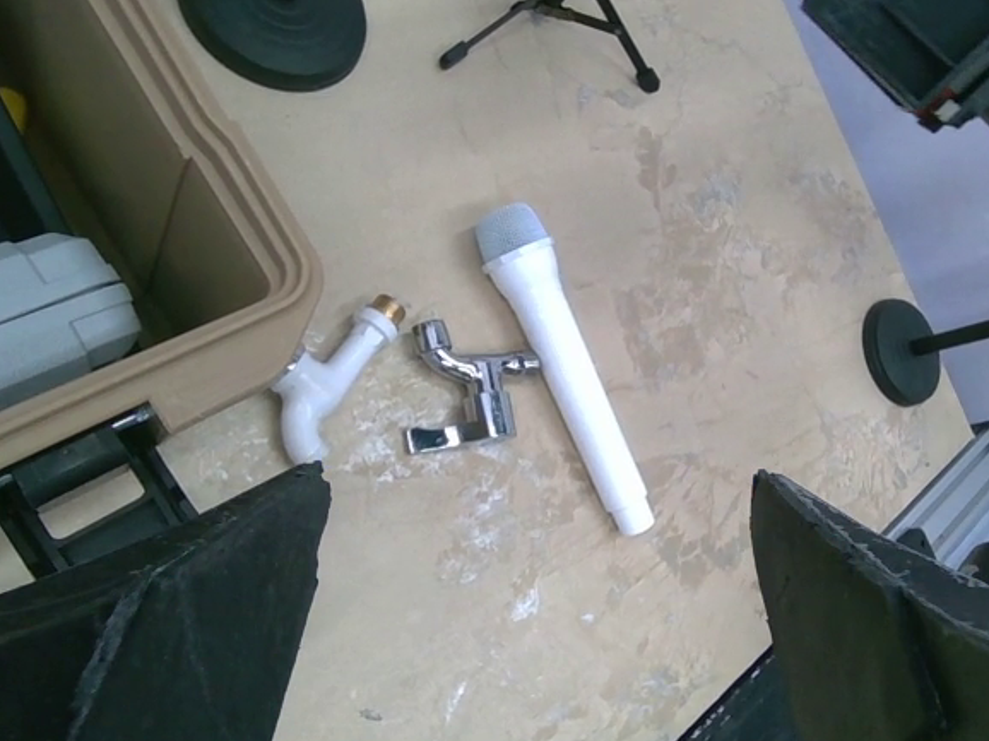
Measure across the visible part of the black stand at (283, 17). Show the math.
Real span ≈ 10.6 cm
Edges: (185, 17), (365, 17)
Apparent span = 365 − 185 = 180 px
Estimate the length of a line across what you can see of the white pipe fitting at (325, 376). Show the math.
Real span ≈ 9.2 cm
Edges: (284, 446), (368, 305)
Apparent span = √((368 − 284)² + (446 − 305)²) = 164 px
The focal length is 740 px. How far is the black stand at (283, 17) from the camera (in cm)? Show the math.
Distance from the camera = focal length × real span / apparent span = 740 × 10.6 / 180 = 43.6 cm
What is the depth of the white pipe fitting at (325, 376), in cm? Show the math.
Distance from the camera = focal length × real span / apparent span = 740 × 9.2 / 164 = 41.5 cm
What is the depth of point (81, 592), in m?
0.081
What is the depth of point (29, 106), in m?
0.346
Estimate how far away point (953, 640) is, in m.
0.070
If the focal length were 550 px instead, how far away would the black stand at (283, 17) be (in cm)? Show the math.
Distance from the camera = focal length × real span / apparent span = 550 × 10.6 / 180 = 32.4 cm
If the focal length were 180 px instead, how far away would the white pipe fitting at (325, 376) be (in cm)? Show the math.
Distance from the camera = focal length × real span / apparent span = 180 × 9.2 / 164 = 10.1 cm
